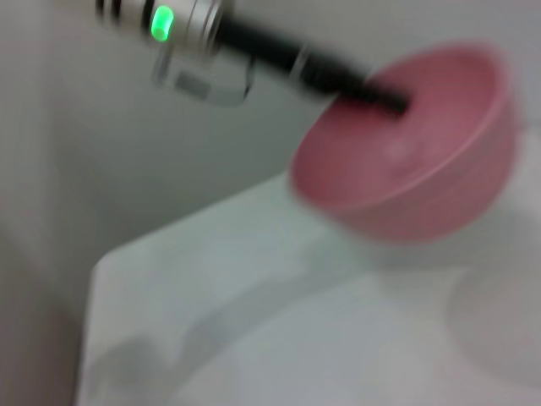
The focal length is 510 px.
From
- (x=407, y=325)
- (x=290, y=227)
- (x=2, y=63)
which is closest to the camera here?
(x=407, y=325)

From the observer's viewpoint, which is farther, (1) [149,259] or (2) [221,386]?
(1) [149,259]

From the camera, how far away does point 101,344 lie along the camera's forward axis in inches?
21.23

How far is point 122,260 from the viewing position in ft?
2.302

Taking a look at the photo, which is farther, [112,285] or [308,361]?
[112,285]

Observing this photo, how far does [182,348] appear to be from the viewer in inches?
19.05

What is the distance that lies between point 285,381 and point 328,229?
0.710ft

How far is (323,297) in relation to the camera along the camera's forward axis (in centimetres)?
47.6

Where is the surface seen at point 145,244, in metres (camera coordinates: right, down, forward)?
(-0.184, 0.056, 0.722)

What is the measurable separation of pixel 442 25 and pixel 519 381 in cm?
45.1

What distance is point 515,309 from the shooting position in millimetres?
384

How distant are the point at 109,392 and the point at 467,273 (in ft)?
1.097

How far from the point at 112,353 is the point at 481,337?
0.348 meters

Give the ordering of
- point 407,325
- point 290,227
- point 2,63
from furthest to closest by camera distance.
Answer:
1. point 2,63
2. point 290,227
3. point 407,325

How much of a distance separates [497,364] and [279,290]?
22.0 centimetres

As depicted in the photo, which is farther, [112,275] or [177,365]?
[112,275]

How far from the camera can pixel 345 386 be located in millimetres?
376

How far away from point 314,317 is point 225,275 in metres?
0.149

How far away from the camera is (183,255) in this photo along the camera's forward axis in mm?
651

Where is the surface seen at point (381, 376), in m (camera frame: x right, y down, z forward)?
(0.076, 0.125, 0.372)

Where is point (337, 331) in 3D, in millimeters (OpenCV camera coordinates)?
(51, 107, 429)

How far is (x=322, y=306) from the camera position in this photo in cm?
46.5

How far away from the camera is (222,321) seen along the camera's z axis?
0.497 m
